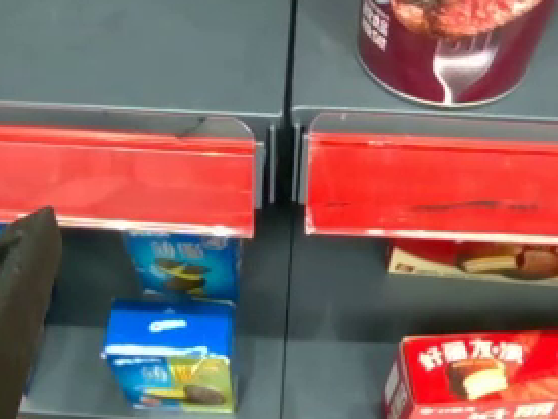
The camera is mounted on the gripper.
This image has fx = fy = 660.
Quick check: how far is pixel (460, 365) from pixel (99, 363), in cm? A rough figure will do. It comes to 31 cm.
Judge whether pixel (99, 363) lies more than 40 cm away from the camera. Yes
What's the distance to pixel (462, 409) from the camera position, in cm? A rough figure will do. 47 cm from the camera.
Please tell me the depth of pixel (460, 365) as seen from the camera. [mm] It's roughly 478 mm from the lens.
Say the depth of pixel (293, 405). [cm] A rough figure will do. About 56 cm.
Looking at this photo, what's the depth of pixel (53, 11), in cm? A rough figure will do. Maybe 27 cm.
